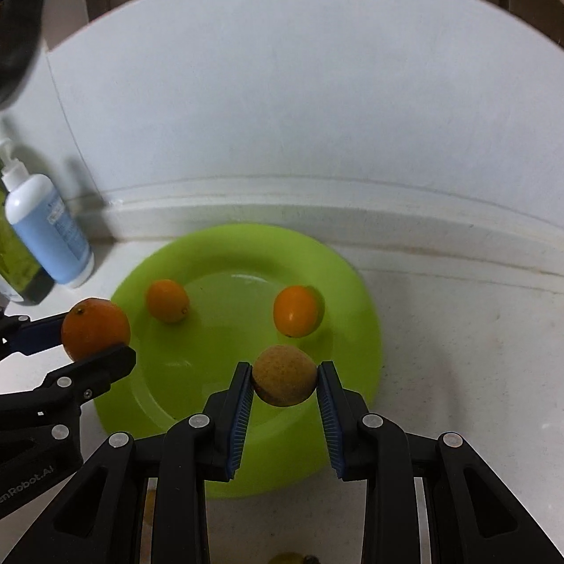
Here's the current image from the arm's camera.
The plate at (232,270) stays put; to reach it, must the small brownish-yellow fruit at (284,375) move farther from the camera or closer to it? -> farther
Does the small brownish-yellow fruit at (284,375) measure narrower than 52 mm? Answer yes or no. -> yes
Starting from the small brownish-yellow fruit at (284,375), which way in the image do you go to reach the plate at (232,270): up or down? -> up
